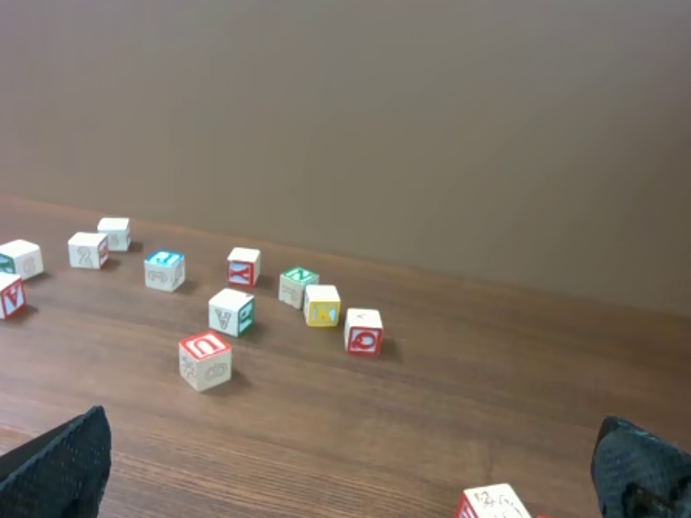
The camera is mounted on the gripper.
How far does the camera sit from point (342, 395)? [cm] Leave out the unit.

39.9

Please report the distance between the lens and point (3, 507). [cm] Leave out the unit.

6.8

Please tell me the depth of point (345, 68) as seen from the camera. [cm] Leave out the unit.

56.0

Between point (28, 246) and point (104, 119), what's closest to the camera?

point (28, 246)

So is point (245, 487) further from the camera than 14cm, would you say? Yes or no?

Yes.

How far is it from point (243, 96) over to point (245, 487)? [cm] Leave out the unit.

44.1

Depth reading at point (243, 96)? [cm] Leave out the unit.

59.3

